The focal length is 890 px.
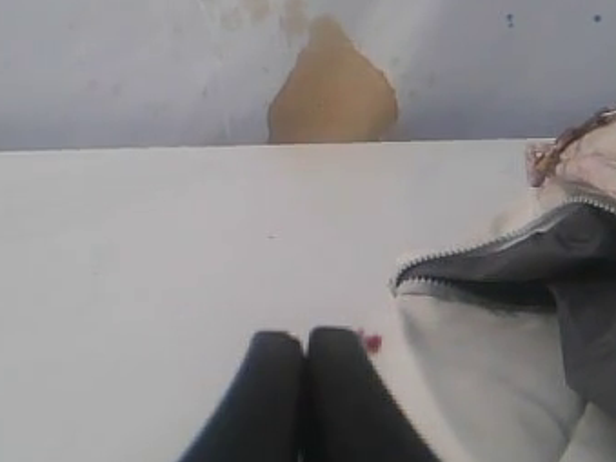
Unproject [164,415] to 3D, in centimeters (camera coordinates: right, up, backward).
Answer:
(-7.1, -9.1, -45.3)

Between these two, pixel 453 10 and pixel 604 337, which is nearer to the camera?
pixel 604 337

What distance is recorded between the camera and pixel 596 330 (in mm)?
395

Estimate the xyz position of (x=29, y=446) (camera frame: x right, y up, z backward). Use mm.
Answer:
(-133, -102, -438)

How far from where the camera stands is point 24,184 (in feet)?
2.34

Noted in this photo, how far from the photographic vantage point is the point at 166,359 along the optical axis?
49.5 cm

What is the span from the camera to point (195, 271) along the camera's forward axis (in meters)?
0.58

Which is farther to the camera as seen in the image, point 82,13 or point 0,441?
point 82,13

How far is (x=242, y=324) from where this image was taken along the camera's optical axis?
20.57 inches

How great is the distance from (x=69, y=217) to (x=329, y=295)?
224 millimetres

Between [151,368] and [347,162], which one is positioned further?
[347,162]

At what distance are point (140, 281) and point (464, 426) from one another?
0.26m

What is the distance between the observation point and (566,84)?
31.15 inches

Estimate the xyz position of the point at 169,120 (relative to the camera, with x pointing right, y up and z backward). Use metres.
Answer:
(-0.123, 0.098, -0.787)

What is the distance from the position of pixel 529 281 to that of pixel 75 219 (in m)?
0.34

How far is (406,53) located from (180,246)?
0.28 metres

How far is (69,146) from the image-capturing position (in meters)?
0.80

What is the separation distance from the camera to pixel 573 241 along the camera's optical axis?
1.463 ft

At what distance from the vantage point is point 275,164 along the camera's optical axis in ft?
2.42

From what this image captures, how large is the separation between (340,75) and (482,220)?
21.4cm
